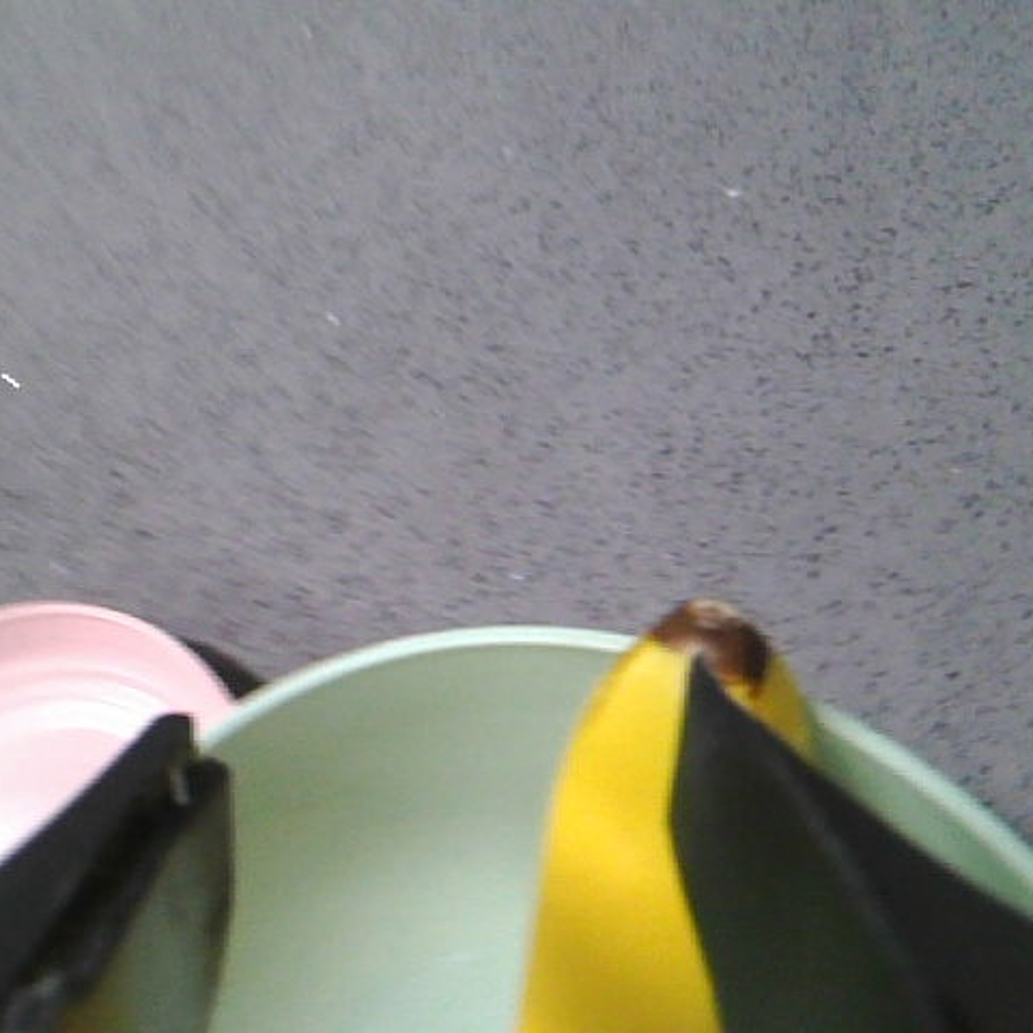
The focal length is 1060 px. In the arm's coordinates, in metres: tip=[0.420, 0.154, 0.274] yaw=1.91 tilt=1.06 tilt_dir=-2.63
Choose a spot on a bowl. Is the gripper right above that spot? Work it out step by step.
Bowl: pixel (392, 765)
Where the gripper would land: (576, 947)
Offset right in the image: about -0.040 m
Offset up in the image: about 0.048 m
Image right, in the arm's axes = (cos(yaw), sin(yaw)) = (cos(1.91), sin(1.91)) = (-0.333, 0.943)
Image up, in the arm's axes = (-sin(yaw), cos(yaw)) = (-0.943, -0.333)
Move = offset right * image right + offset up * image up = -0.040 * (-0.333, 0.943) + 0.048 * (-0.943, -0.333) = (-0.032, -0.054) m
Goal = tip + move = (0.420, 0.154) + (-0.032, -0.054) = (0.388, 0.100) m
Length of the move = sqrt((-0.032)^2 + (-0.054)^2) = 0.063 m
Lined up (within 0.02 m)? 0.063 >= 0.02, so no
